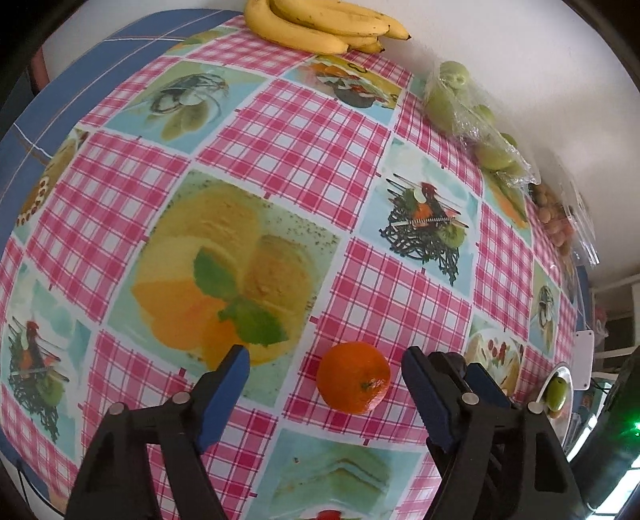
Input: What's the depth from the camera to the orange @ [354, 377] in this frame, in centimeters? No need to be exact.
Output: ~11 cm
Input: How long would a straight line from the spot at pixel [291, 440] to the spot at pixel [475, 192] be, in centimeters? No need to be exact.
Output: ~28 cm
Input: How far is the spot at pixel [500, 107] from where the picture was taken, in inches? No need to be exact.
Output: ~9 in
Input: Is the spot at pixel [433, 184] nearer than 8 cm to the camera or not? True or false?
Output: false
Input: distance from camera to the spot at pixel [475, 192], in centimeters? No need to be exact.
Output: ~22 cm
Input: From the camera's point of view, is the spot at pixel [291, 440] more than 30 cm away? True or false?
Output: false
